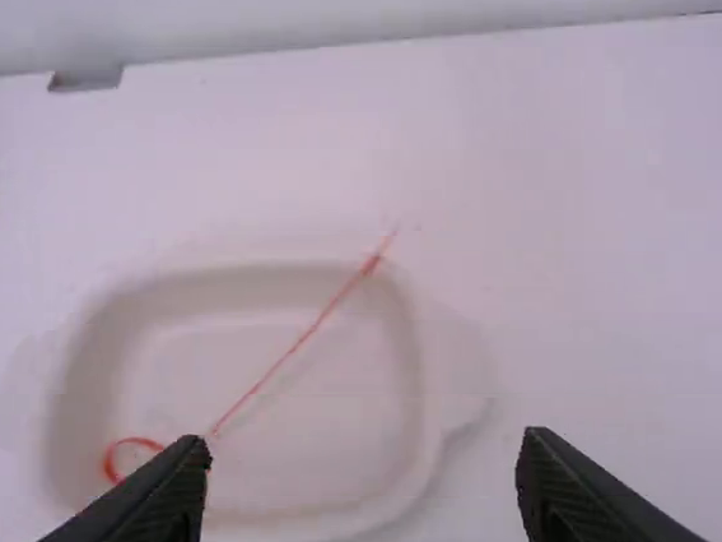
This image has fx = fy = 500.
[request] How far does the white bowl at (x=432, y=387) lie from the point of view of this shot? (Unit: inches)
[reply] 9.3 inches.
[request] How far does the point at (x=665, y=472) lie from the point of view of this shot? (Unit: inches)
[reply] 9.6 inches.
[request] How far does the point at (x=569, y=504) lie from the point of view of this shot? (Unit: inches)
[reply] 2.8 inches.
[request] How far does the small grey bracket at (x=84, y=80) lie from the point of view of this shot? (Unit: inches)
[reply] 17.8 inches.
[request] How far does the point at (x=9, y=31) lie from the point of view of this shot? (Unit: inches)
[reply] 17.5 inches.
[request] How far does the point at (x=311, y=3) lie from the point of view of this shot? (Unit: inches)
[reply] 17.2 inches.
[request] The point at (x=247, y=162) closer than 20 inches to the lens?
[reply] Yes.
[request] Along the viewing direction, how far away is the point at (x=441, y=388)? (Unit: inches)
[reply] 9.3 inches.
